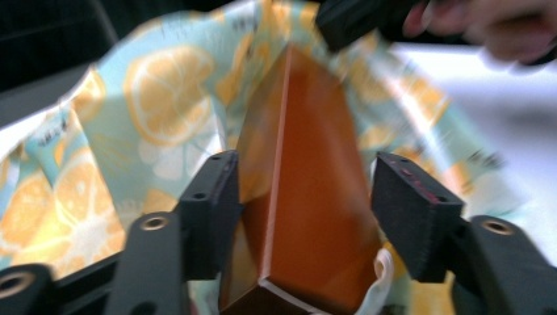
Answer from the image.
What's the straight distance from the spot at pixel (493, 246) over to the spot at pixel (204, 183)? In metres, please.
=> 0.069 metres
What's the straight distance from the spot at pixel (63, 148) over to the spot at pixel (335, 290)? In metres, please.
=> 0.161 metres
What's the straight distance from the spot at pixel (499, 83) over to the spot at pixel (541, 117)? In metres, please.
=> 0.062 metres
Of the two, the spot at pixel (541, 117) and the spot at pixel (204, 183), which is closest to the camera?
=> the spot at pixel (204, 183)
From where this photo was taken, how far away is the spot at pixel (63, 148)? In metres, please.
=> 0.157 metres
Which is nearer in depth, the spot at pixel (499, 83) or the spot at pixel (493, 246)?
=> the spot at pixel (493, 246)
